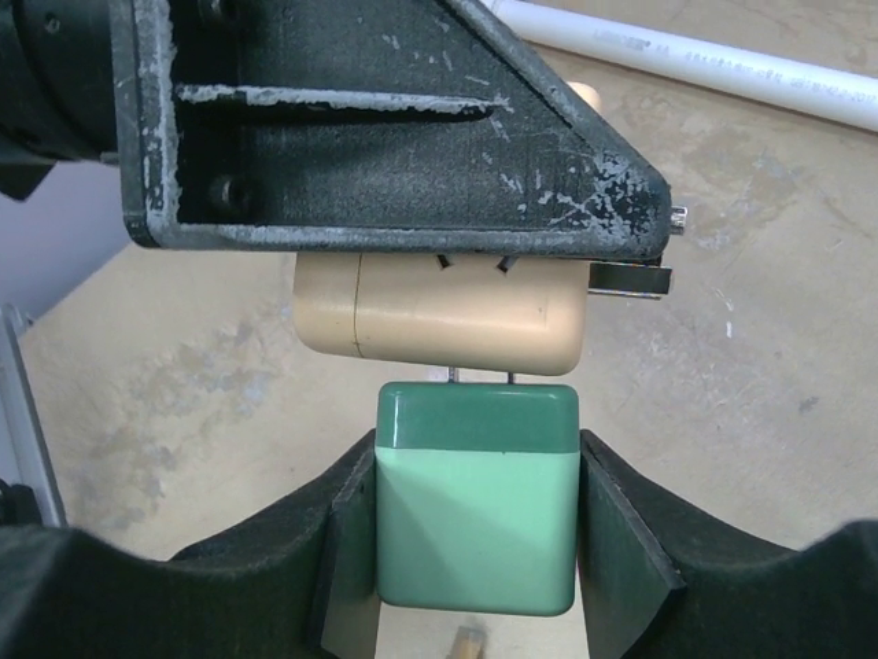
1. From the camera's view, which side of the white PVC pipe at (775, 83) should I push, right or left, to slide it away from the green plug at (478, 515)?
left
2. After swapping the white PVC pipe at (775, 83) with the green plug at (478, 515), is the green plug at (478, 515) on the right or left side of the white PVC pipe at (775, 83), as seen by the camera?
right
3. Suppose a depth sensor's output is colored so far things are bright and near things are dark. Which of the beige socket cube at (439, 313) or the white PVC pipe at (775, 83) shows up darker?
the beige socket cube
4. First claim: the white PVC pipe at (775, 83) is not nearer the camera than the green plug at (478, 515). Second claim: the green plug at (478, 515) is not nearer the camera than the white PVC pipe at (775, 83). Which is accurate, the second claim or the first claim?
the first claim
